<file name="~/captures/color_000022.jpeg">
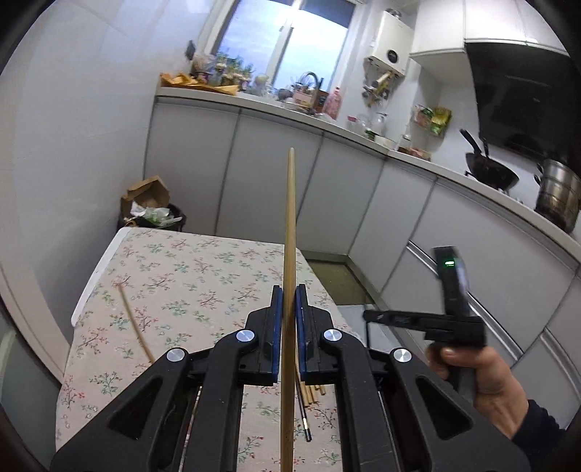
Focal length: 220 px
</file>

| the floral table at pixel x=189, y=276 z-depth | 48.5 centimetres |
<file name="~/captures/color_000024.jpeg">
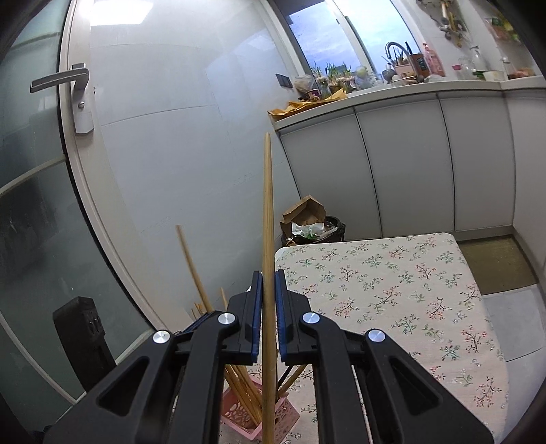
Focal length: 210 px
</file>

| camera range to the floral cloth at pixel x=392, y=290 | 38.8 centimetres |
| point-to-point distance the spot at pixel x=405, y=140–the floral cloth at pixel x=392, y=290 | 67.8 centimetres |
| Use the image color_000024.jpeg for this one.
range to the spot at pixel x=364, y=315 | 36.7 centimetres |
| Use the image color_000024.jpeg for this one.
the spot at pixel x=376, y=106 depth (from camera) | 70.3 centimetres |
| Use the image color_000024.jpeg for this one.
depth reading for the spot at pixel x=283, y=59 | 121.5 centimetres |
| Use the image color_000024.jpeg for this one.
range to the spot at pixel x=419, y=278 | 37.8 centimetres |
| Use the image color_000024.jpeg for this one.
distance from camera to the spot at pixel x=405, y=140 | 70.7 centimetres |
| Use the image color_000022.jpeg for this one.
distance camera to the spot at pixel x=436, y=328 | 17.8 centimetres |
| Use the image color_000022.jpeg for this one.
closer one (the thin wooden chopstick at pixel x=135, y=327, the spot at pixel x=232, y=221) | The thin wooden chopstick at pixel x=135, y=327 |
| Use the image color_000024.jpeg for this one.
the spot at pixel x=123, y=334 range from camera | 29.0 centimetres |
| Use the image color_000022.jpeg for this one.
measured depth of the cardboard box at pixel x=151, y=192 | 79.1 centimetres |
